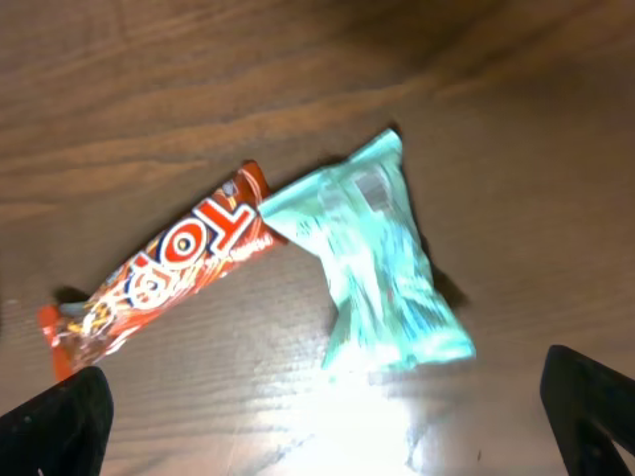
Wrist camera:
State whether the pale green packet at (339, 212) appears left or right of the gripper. Right.
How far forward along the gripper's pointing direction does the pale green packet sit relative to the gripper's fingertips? Around 13.2 centimeters.
